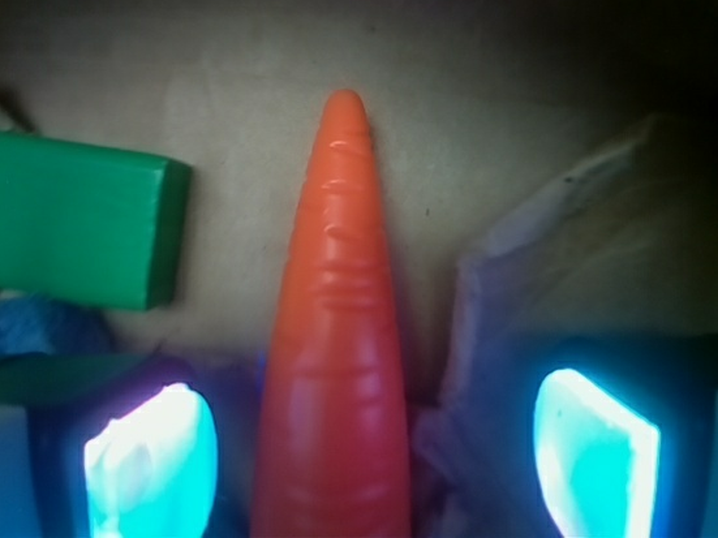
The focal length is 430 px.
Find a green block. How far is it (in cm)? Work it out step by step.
Location: (71, 222)
Edges: (50, 295), (73, 143)
Apparent size = √((73 - 50)² + (295 - 143)²) = 154 px
Physical size ≈ 3.1 cm
Depth = focal length × physical size / apparent size = 430 × 3.1 / 154 = 8.7 cm
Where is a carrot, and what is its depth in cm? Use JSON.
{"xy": [331, 473], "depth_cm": 6.7}
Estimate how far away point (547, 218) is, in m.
0.087
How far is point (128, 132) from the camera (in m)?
0.093
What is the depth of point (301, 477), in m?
0.068
